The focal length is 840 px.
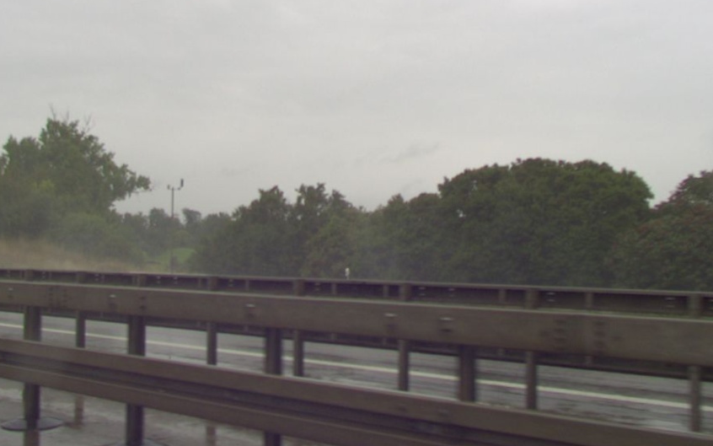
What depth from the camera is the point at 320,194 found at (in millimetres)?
37164

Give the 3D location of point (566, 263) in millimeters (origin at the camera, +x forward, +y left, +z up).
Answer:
(28541, -6848, -1288)

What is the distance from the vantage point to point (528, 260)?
29.3m

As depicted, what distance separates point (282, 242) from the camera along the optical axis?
117ft

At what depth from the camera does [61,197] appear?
7680cm

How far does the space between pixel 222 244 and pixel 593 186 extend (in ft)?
53.9

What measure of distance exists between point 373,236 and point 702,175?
11.7 meters

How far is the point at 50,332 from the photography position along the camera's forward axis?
15.0m

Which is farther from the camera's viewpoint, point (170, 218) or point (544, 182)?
point (170, 218)

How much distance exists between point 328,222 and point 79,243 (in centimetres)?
2887

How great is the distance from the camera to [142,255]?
58903 millimetres

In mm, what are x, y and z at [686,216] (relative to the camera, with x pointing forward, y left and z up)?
(27411, -10224, 202)

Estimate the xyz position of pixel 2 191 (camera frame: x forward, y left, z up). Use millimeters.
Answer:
(63838, 27865, 2391)

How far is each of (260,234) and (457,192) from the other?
378 inches

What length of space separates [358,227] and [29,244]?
122ft

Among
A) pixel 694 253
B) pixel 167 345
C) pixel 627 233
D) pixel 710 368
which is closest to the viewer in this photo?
pixel 710 368

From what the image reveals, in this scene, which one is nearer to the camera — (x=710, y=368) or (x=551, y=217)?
(x=710, y=368)

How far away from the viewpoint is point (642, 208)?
29504mm

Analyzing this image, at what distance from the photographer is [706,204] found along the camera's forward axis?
89.8 ft

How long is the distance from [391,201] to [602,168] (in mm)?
8278

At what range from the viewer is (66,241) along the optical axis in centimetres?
5949

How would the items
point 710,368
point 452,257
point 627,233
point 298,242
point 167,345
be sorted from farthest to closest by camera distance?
point 298,242
point 452,257
point 627,233
point 167,345
point 710,368

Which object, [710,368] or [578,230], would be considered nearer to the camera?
[710,368]
